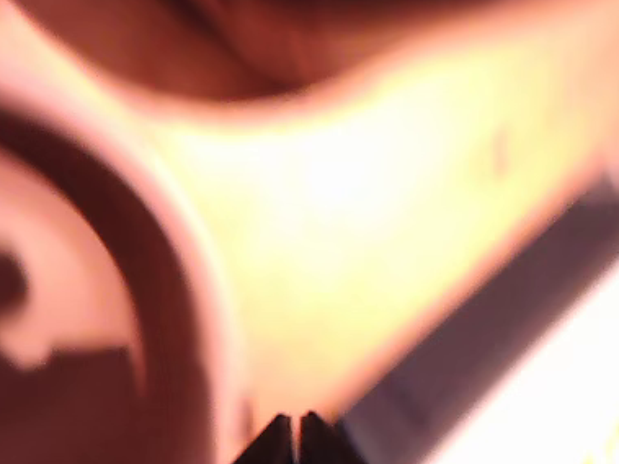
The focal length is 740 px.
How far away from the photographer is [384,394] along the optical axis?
12.94 inches

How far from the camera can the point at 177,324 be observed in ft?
0.977

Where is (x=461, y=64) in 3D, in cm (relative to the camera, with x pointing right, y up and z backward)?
(6.5, 7.1, -32.4)

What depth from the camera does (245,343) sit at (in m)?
0.310

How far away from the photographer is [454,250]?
0.332 m

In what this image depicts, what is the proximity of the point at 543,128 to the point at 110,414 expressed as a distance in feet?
0.732

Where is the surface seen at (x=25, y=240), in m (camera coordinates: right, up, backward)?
(-0.107, -0.003, -0.274)

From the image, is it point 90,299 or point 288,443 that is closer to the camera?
point 288,443

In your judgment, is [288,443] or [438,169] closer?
[288,443]

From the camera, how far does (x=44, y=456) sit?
28.1 cm

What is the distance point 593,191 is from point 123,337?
219 mm

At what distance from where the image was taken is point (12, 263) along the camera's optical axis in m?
0.273

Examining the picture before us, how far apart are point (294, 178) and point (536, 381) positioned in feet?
0.470

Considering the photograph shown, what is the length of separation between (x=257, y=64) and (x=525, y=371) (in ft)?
0.593

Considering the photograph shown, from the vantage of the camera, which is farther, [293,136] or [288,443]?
[293,136]

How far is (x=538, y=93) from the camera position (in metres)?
0.335

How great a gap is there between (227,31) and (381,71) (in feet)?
0.218

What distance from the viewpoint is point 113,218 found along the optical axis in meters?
0.284

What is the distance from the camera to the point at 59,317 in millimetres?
281

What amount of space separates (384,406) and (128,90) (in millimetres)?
174

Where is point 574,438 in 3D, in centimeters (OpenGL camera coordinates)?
(12.2, -9.6, -34.8)
